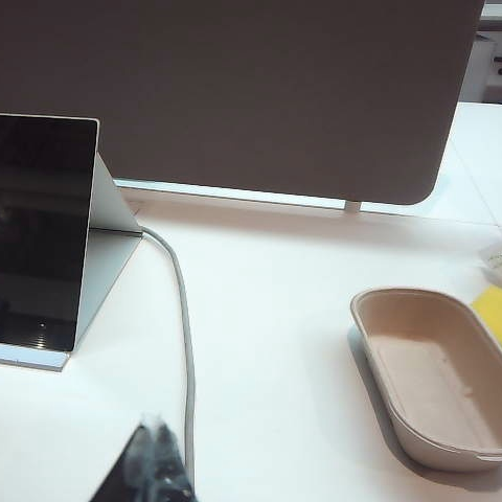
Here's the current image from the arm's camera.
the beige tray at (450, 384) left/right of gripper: Right
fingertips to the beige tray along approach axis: 241 mm
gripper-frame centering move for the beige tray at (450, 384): Right by 231 mm; down by 241 mm
